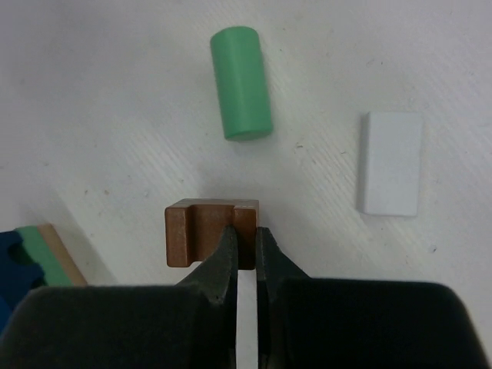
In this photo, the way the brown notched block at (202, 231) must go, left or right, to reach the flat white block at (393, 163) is right.
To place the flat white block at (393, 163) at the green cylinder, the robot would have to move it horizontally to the left in the image.
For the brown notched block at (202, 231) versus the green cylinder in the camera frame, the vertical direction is down.
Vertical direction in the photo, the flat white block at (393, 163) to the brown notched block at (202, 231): down.
